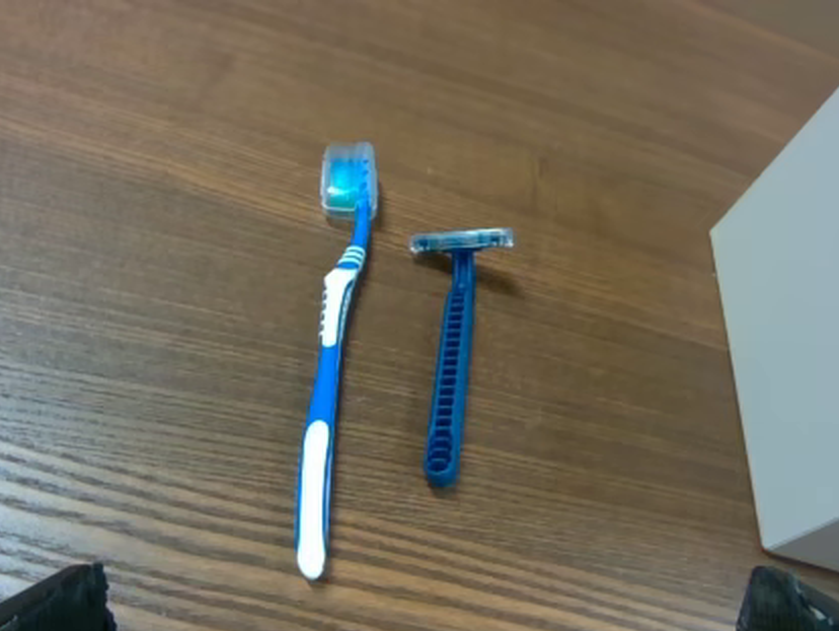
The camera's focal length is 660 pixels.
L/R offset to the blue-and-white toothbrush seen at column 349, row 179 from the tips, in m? Left: 0.034m
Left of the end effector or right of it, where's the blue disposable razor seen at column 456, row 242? Right
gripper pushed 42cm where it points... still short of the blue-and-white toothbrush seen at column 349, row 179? No
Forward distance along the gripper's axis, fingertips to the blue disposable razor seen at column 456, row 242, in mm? 201mm
